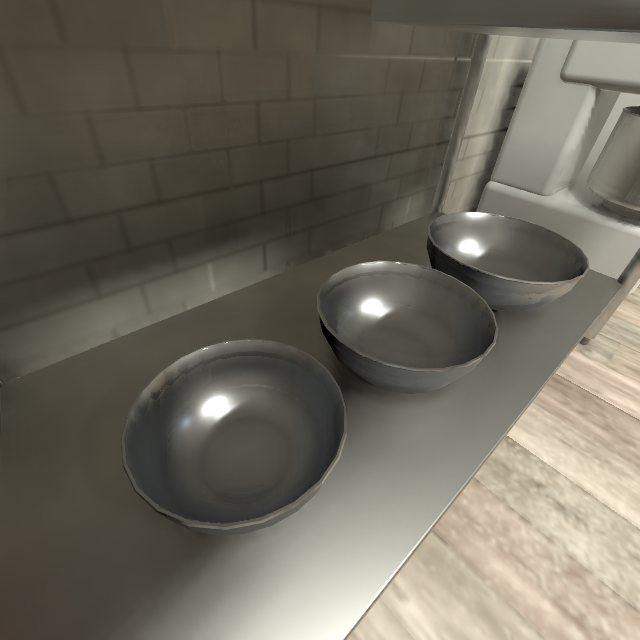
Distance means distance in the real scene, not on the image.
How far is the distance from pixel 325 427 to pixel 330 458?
2.28 inches

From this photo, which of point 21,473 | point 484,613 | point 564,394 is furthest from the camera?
point 564,394

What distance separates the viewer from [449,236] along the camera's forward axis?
0.94m

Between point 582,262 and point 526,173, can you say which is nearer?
point 582,262

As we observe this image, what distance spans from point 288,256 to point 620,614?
3.096ft

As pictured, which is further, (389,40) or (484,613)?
(389,40)

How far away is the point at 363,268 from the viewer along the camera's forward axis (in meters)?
0.71

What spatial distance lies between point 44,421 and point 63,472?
0.342 feet

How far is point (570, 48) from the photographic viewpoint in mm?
1085

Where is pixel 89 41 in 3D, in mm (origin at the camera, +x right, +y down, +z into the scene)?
(-315, -381, 481)

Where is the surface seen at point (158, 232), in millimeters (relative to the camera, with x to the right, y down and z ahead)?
(-311, -169, 679)

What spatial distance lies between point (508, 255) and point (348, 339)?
557 millimetres

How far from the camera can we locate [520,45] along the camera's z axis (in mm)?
1202

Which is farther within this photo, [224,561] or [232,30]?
[232,30]

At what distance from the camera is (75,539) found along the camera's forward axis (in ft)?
1.35

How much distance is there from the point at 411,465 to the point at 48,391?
583 mm

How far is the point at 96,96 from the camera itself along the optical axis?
1.690ft

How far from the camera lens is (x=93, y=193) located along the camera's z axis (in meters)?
0.57

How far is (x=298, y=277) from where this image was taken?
0.88 metres

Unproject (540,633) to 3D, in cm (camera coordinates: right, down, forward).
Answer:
(34.0, 48.3, 54.3)

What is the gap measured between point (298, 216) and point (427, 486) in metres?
0.68

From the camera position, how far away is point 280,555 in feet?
1.35

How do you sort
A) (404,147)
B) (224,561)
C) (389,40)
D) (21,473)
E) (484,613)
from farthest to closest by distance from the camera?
(404,147), (389,40), (484,613), (21,473), (224,561)
